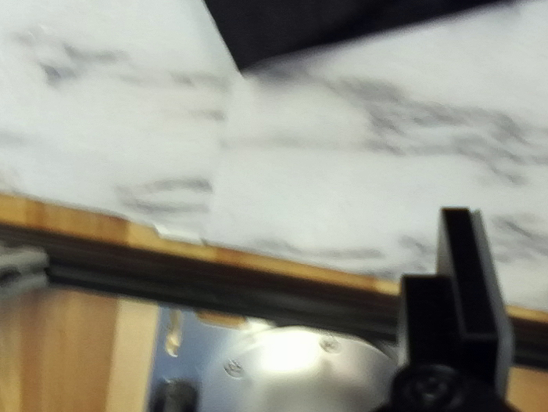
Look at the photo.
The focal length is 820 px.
Question: How far does the camera sit from the point at 314,345?
Answer: 43.2 cm.

Question: Is the point at 93,396 out past 90 cm from the camera? Yes or no?
Answer: no

Question: Quick check: how far is the point at 314,345 from the point at 117,359?
Answer: Roughly 11.9 cm in a straight line.

Question: Compared with the point at 323,184, is the point at 117,359 farther from the camera? Yes or no?
Answer: yes

Question: Tell me if the point at 420,206 is beyond 30 cm from the camera. Yes or no?
Answer: yes

Question: Give me the range from the camera to the point at 41,198.
Answer: About 42.3 cm from the camera.

